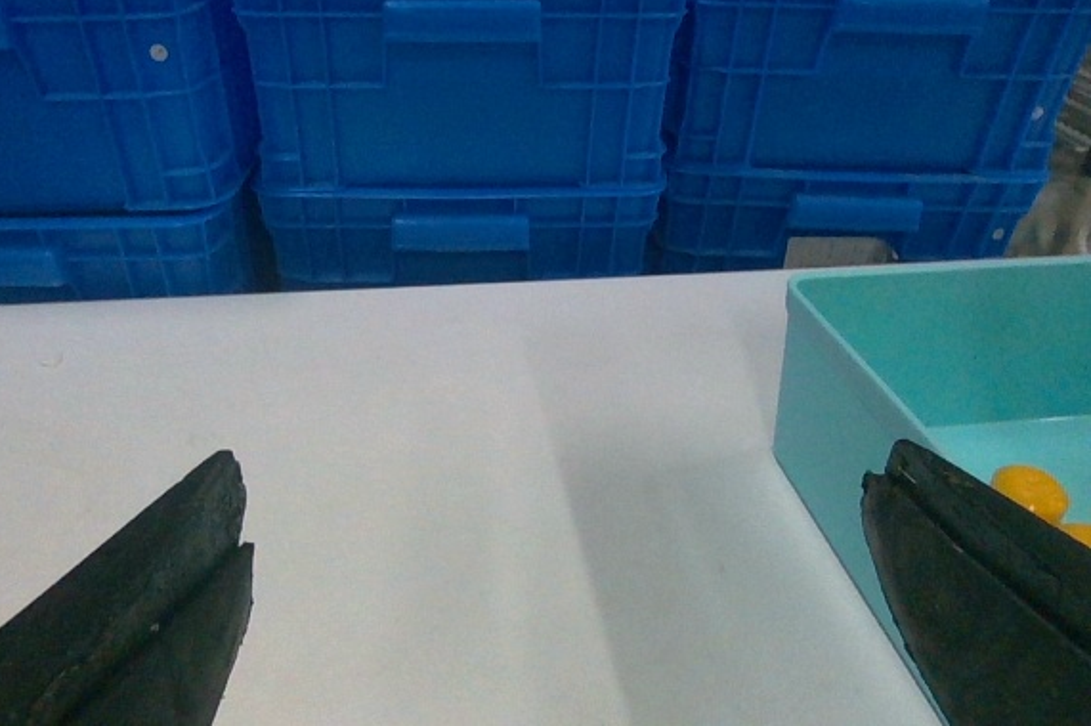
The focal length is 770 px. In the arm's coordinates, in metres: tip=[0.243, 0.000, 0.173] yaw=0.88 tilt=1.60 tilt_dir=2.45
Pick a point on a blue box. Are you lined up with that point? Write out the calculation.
Blue box: at (818, 404)
Spot straight below the gripper: below the picture
Gap right in the picture: about 0.138 m
Gap up in the picture: about 0.199 m
Picture right, in the arm's axes = (cos(yaw), sin(yaw)) = (cos(0.88), sin(0.88)) = (0.637, 0.771)
Picture up, in the arm's axes = (-sin(yaw), cos(yaw)) = (-0.771, 0.637)
Move = gap right * picture right + gap up * picture up = 0.138 * (0.637, 0.771) + 0.199 * (-0.771, 0.637) = (-0.066, 0.233) m
Goal = tip + move = (0.243, 0.000) + (-0.066, 0.233) = (0.177, 0.233) m
Length of the move = sqrt((-0.066)^2 + 0.233^2) = 0.242 m
Lined up (within 0.02 m)? 0.242 >= 0.02, so no
